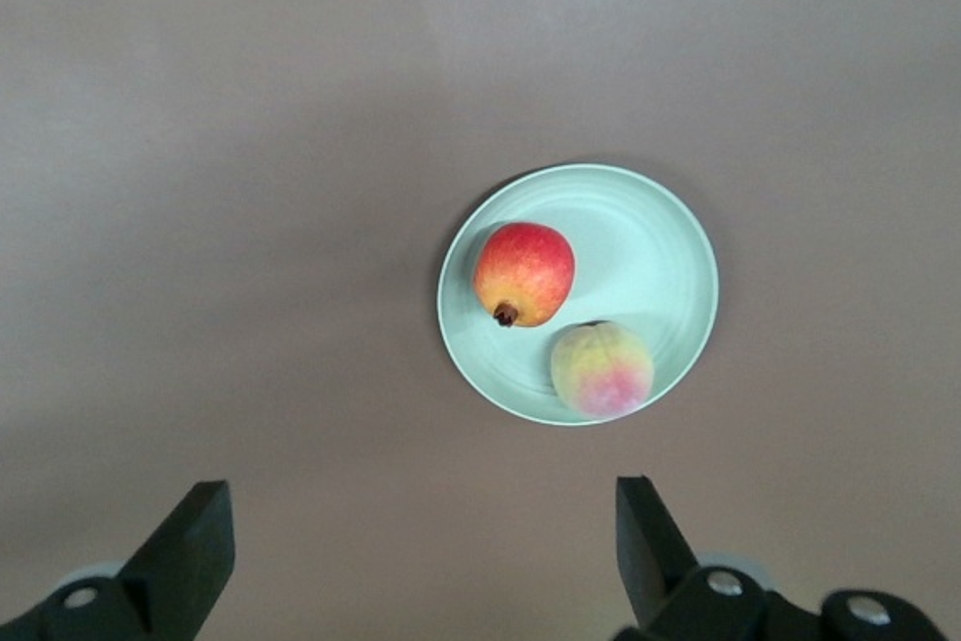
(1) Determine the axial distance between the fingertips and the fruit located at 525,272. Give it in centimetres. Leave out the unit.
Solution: 29.5
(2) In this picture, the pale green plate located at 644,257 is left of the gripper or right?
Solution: right
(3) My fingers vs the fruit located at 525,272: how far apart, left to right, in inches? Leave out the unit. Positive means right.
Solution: 2.1
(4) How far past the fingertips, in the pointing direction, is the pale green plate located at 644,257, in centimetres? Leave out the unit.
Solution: 37.0
